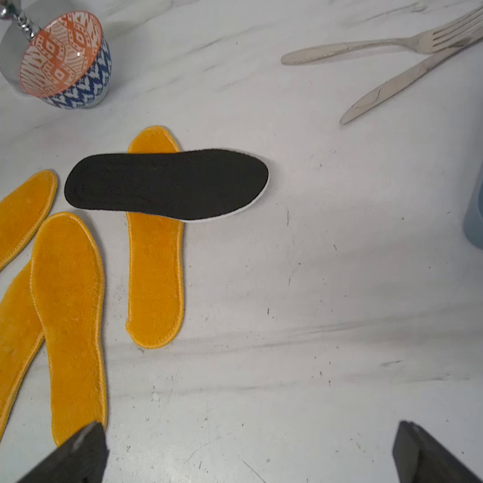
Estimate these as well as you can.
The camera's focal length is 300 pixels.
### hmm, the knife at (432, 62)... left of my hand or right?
right

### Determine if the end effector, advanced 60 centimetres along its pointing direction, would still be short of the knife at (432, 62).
nope

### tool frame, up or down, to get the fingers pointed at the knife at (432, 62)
up

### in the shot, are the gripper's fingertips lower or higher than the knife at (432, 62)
lower

